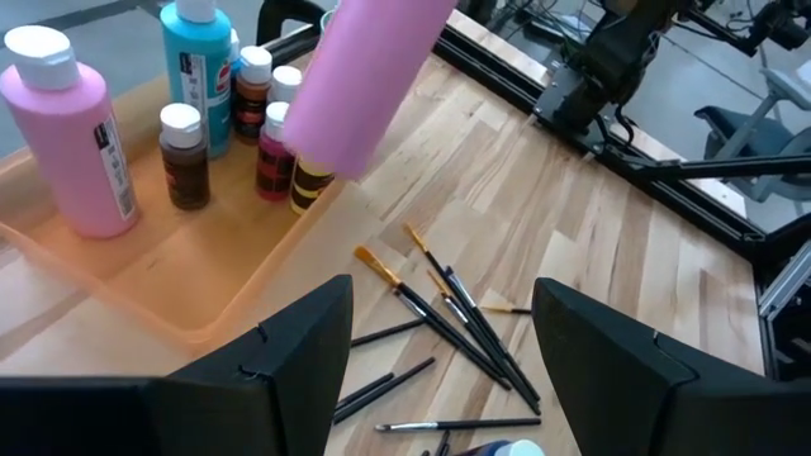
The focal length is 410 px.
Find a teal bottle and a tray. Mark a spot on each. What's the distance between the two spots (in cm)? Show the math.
Teal bottle: at (198, 57), depth ≈ 31.4 cm
Tray: at (190, 291), depth ≈ 33.2 cm
Difference across the image ≈ 18.4 cm
Depth difference = 33.2 − 31.4 = 1.8 cm
Straight-line distance = √(difference across the image² + depth difference²) = √(18.4² + 1.8²) = 18.5 cm
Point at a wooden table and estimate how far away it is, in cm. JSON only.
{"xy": [596, 217], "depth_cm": 57.6}
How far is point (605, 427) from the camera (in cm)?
7.4
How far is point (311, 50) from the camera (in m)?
0.561
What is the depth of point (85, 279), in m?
0.289
